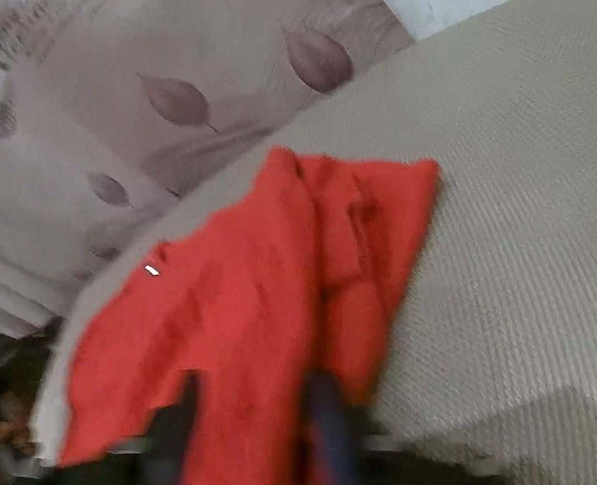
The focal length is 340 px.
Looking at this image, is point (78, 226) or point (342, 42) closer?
point (342, 42)

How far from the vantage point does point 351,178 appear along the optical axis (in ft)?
0.59

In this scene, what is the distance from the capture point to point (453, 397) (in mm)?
107

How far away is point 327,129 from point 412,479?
0.27 metres

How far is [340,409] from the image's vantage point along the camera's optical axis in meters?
0.09

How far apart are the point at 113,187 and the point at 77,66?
0.794 ft

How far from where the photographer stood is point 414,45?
0.28m

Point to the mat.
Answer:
(539, 246)

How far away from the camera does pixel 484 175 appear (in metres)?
0.15

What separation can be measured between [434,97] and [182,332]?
0.766 feet

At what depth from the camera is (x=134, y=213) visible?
51.8 centimetres

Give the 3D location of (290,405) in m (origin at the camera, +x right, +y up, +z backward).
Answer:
(-0.002, -0.060, -0.117)

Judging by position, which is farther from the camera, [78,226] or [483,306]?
[78,226]

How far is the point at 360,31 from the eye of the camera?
0.28 m

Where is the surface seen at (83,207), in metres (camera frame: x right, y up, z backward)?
(-0.356, 0.071, -0.497)

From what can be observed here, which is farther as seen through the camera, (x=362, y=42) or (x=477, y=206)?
(x=362, y=42)

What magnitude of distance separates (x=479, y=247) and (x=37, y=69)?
1.322 ft

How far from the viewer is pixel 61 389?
43.0 cm
